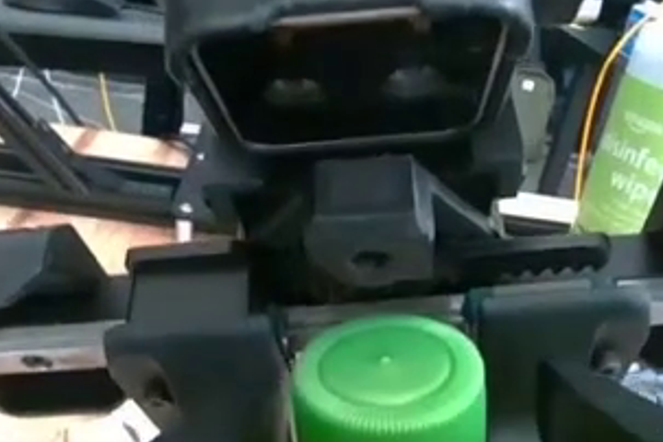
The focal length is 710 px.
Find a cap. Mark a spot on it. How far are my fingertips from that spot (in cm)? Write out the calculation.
Where the fingertips would meet: pixel (423, 382), depth ≈ 10.9 cm
Cap: pixel (388, 373), depth ≈ 8.3 cm
Forward = object depth - fingertip depth = 8.3 - 10.9 = -2.6 cm
Right of the fingertips ≈ -0.7 cm
Down from the fingertips ≈ -0.6 cm
Total distance = √(forward² + right² + down²) = √((-2.6)² + (-0.7)² + (-0.6)²) = 2.8 cm
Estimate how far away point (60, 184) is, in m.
0.52
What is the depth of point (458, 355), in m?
0.09
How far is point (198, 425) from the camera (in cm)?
8.0
